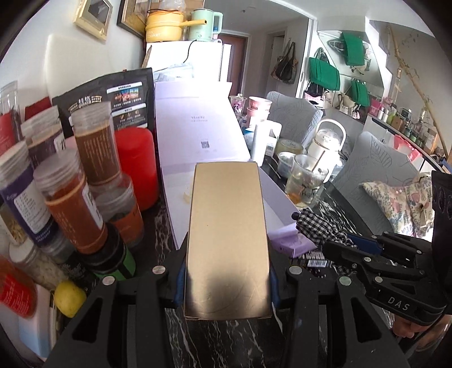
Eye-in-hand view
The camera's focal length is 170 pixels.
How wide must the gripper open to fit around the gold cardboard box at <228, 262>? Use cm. 4.3cm.
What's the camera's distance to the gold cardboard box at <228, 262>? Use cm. 8.4cm.
